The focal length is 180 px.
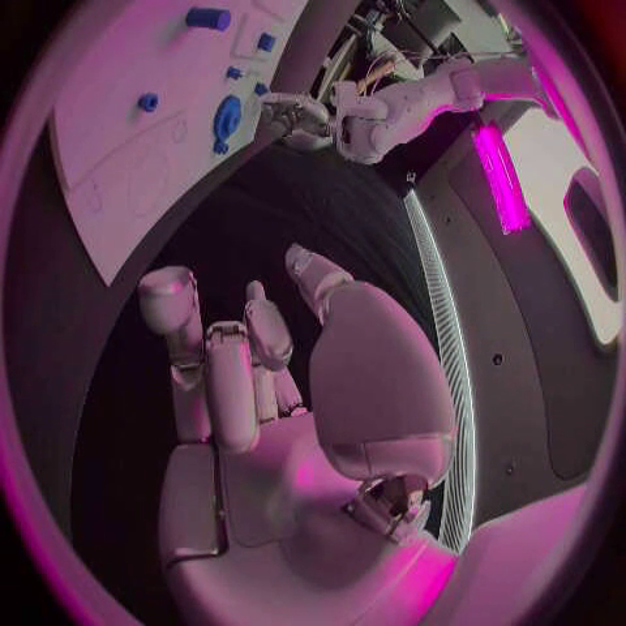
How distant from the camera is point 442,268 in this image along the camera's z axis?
5.031 ft

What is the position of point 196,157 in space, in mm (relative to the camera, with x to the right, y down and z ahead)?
(-168, -187, 192)

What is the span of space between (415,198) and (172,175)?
3191 millimetres

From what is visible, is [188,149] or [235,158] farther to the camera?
[235,158]

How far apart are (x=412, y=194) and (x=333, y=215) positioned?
91.93 inches

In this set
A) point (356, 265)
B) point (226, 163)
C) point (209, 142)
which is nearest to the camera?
point (209, 142)

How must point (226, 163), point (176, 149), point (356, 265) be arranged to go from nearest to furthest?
point (176, 149) < point (226, 163) < point (356, 265)

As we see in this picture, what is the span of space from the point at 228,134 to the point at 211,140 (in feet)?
0.094

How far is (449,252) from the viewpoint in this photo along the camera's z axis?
4.996ft

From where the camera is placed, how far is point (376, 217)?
1.509 m

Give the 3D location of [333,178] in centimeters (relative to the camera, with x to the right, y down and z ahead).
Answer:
(21.2, -91.8, 132.7)

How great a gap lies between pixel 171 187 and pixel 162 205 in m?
0.024

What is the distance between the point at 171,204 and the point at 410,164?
3303 millimetres

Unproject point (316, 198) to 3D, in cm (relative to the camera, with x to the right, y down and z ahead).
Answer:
(5.3, -60.2, 107.2)

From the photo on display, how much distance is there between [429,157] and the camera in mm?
2006

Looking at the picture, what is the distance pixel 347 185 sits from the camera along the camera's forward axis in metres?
1.418

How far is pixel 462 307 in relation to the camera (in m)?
1.232

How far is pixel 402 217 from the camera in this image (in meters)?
2.043

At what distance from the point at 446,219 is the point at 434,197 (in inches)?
19.44

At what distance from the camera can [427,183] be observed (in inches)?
84.16

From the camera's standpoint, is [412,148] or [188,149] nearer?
[188,149]

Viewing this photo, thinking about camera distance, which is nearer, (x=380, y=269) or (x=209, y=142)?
(x=209, y=142)

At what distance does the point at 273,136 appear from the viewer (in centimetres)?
46.2
